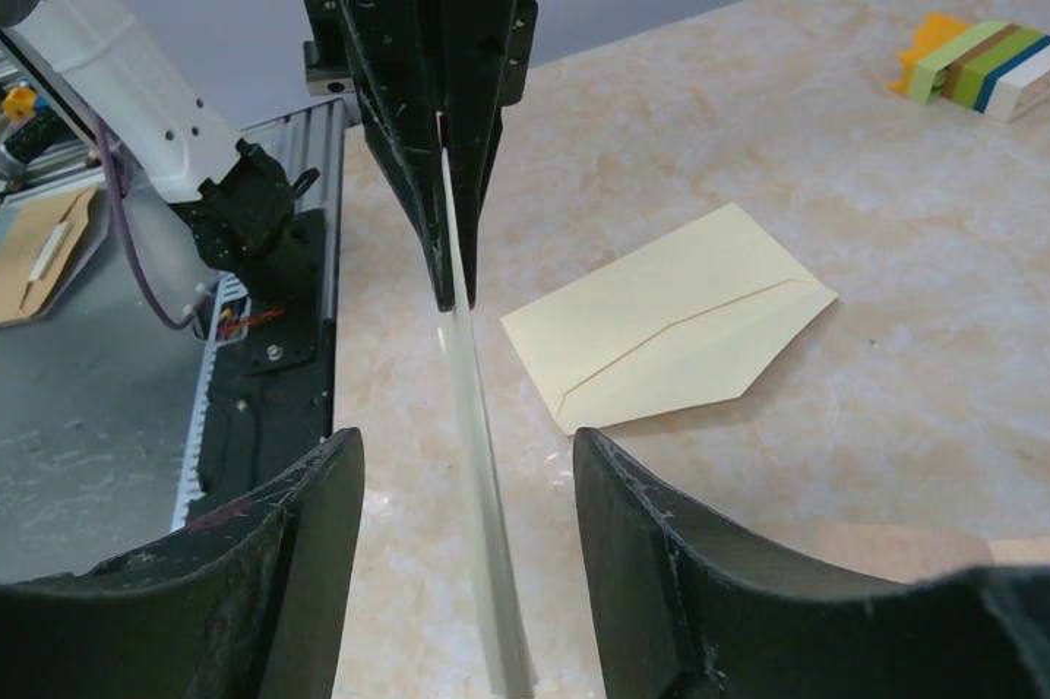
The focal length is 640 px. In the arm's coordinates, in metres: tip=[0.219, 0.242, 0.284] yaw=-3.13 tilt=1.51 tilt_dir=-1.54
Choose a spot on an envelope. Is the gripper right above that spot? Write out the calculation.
Envelope: pixel (647, 342)
Where the gripper would land: (585, 664)
Error right in the picture: about 0.068 m
Error up in the picture: about 0.216 m
Picture right, in the arm's axes = (cos(yaw), sin(yaw)) = (cos(-3.13), sin(-3.13)) = (-1.000, -0.012)
Picture up, in the arm's axes = (-sin(yaw), cos(yaw)) = (0.012, -1.000)
Move = error right * picture right + error up * picture up = 0.068 * (-1.000, -0.012) + 0.216 * (0.012, -1.000) = (-0.065, -0.217) m
Goal = tip + move = (0.219, 0.242) + (-0.065, -0.217) = (0.154, 0.025) m
Length of the move = sqrt((-0.065)^2 + (-0.217)^2) = 0.227 m
Lined up (within 0.02 m)? 0.227 >= 0.02, so no
